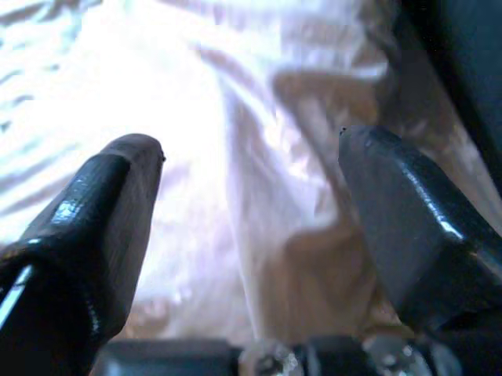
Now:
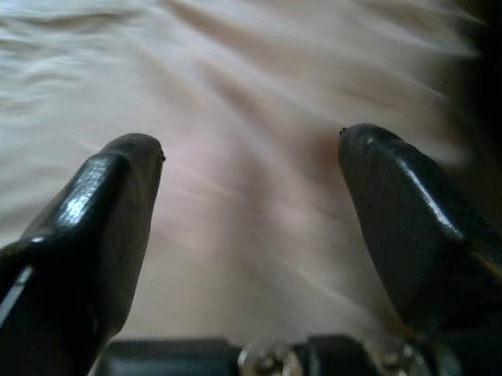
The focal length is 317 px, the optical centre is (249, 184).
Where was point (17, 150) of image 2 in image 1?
[43, 132]
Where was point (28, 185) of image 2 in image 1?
[64, 154]
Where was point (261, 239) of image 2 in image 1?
[241, 146]
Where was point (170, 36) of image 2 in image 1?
[137, 16]
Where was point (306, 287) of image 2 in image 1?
[273, 167]
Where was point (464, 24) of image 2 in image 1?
out of view
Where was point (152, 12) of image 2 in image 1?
out of view
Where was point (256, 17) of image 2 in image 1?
out of view
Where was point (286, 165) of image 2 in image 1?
[249, 99]
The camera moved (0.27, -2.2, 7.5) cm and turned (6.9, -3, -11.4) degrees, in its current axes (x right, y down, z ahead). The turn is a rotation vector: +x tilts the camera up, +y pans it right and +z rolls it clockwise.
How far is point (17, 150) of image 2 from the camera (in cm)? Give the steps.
Same point in image 1: (43, 132)
Lens distortion: small
With the camera's turn undone = (43, 132) rotated by (-6.9, 3, 11.4) degrees = (79, 135)
Disparity in x = 79 - 17 = 62 px
Pixels from centre = 79 - 249 = -170 px
Depth = (focal length × move right - pixels from centre × move ahead) / disparity = (317 × 0.27 - (-170) × 7.5) / 62 = (85.59 - (-1275)) / 62 = 1360.59 / 62 = 21.9 cm
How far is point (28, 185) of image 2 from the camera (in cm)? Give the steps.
Same point in image 1: (64, 154)
Lens distortion: small
With the camera's turn undone = (64, 154) rotated by (-6.9, 3, 11.4) degrees = (93, 159)
Disparity in x = 93 - 28 = 65 px
Pixels from centre = 93 - 249 = -156 px
Depth = (focal length × move right - pixels from centre × move ahead) / disparity = (317 × 0.27 - (-156) × 7.5) / 65 = (85.59 - (-1170)) / 65 = 1255.59 / 65 = 19.3 cm
